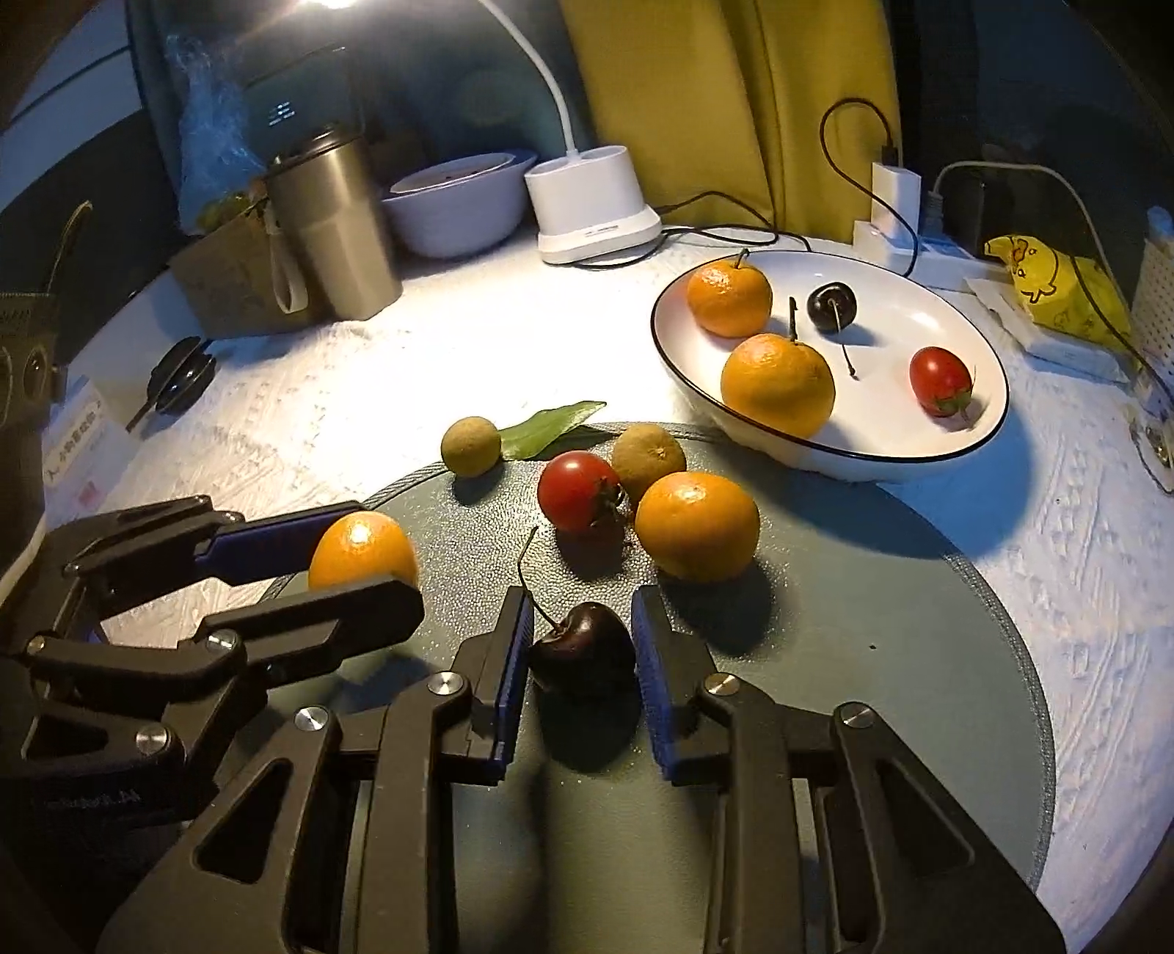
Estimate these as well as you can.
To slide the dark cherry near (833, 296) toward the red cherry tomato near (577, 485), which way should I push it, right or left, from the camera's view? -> Left.
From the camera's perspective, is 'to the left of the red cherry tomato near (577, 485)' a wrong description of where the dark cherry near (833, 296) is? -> Yes.
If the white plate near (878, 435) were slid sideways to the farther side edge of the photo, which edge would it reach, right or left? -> Left.
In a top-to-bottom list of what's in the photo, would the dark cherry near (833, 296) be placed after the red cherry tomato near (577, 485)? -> No.
